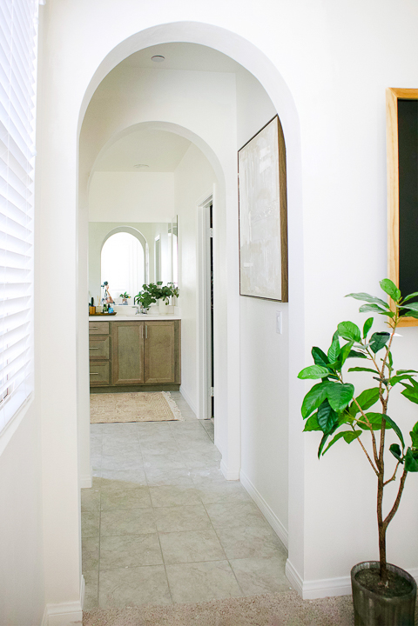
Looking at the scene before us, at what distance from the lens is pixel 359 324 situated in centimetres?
200

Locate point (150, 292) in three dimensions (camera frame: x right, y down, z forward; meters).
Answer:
(-0.73, -0.25, 6.30)

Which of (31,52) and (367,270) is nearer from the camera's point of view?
(31,52)

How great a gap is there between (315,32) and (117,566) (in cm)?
241

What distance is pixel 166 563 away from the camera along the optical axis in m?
2.31

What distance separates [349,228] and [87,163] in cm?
181

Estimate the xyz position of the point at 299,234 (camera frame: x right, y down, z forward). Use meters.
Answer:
(0.35, -0.31, 1.99)

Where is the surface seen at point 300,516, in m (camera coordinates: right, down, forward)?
(0.36, 0.81, 2.03)

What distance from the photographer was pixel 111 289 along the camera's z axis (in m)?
6.60

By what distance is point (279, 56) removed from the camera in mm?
1944

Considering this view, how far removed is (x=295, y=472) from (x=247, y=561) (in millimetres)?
578

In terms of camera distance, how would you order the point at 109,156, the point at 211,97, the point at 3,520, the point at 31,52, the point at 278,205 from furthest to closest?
the point at 109,156 → the point at 211,97 → the point at 278,205 → the point at 31,52 → the point at 3,520

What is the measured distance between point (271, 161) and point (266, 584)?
189 centimetres

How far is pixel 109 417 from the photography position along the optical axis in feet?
16.0

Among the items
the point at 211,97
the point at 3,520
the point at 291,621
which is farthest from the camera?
the point at 211,97

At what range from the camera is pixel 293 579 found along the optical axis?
210cm

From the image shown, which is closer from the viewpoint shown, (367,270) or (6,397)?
(6,397)

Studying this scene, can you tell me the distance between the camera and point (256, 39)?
194 cm

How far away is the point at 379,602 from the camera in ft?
5.27

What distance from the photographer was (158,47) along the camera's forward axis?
9.46 feet

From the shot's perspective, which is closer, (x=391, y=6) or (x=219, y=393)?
(x=391, y=6)

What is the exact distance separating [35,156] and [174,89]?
1.82 m

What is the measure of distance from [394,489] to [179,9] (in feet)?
6.75
